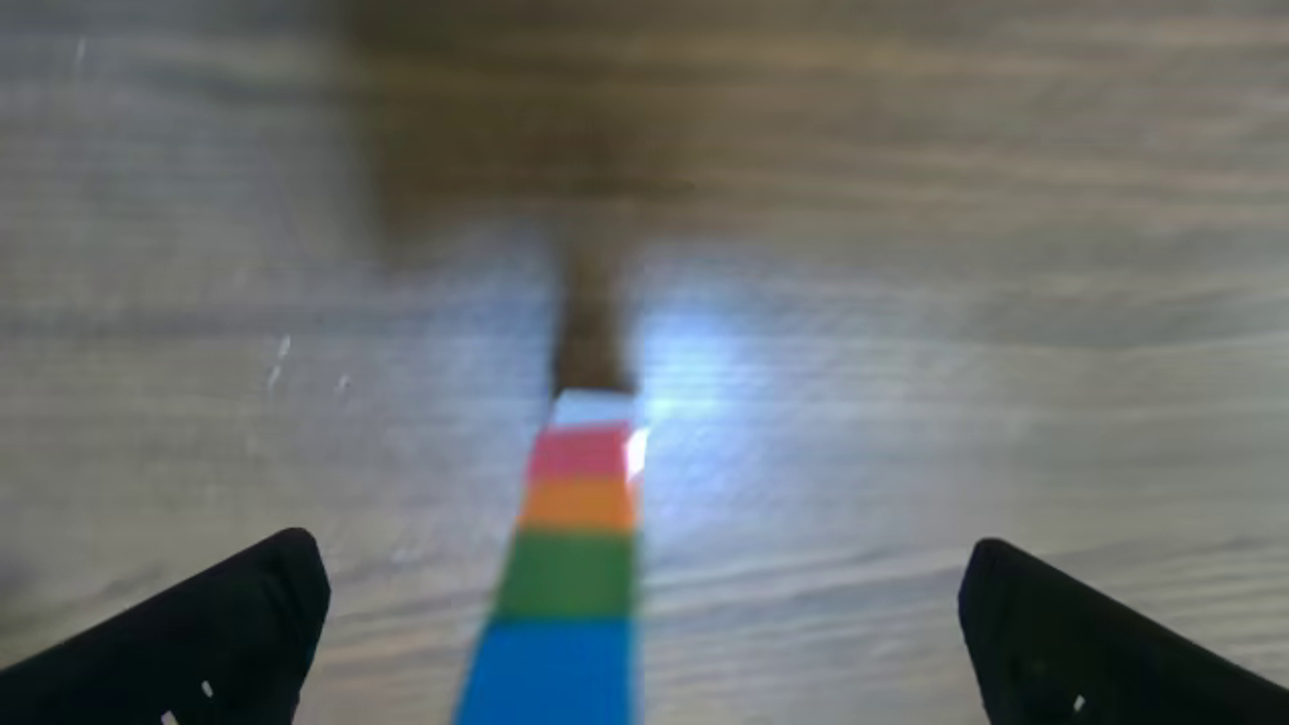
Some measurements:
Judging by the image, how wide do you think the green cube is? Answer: About 2.4 centimetres.
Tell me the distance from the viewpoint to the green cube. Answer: About 12.2 centimetres.
